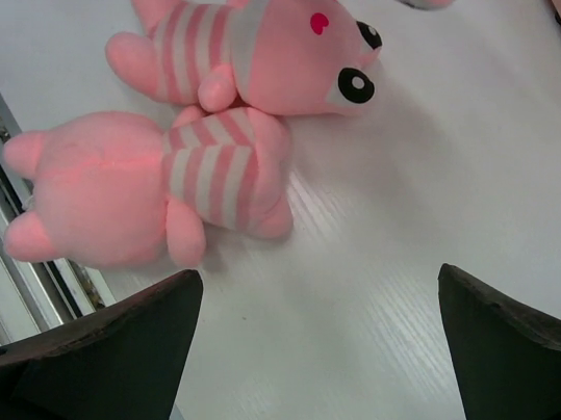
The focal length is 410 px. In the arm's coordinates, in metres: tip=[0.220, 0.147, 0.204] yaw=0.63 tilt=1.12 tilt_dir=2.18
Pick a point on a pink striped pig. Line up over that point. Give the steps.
Pink striped pig: pixel (283, 49)
Going straight down, the gripper lands at: (322, 304)
Gap right in the picture ≈ -0.025 m
Gap up in the picture ≈ 0.164 m
Picture right, in the arm's axes = (cos(yaw), sin(yaw)) = (cos(0.63), sin(0.63)) = (0.808, 0.589)
Picture up, in the arm's axes = (-sin(yaw), cos(yaw)) = (-0.589, 0.808)
Move = gap right * picture right + gap up * picture up = -0.025 * (0.808, 0.589) + 0.164 * (-0.589, 0.808) = (-0.117, 0.118) m
Target = tip + move = (0.220, 0.147) + (-0.117, 0.118) = (0.103, 0.265) m
Distance to move = sqrt((-0.117)^2 + 0.118^2) = 0.166 m
Already lined up (within 0.02 m)? 0.166 >= 0.02, so no
